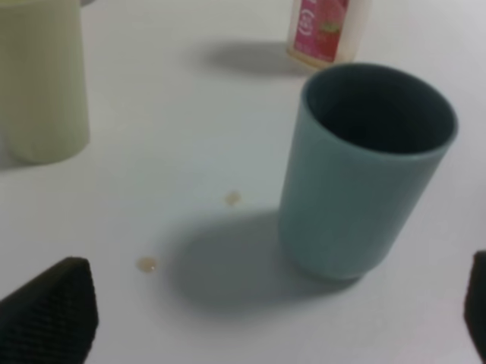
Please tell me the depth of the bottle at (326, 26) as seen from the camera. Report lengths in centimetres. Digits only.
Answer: 43.7
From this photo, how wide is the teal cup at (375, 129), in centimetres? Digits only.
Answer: 7.7
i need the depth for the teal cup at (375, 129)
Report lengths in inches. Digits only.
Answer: 11.4
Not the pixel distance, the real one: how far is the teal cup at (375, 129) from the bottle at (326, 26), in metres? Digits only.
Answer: 0.186
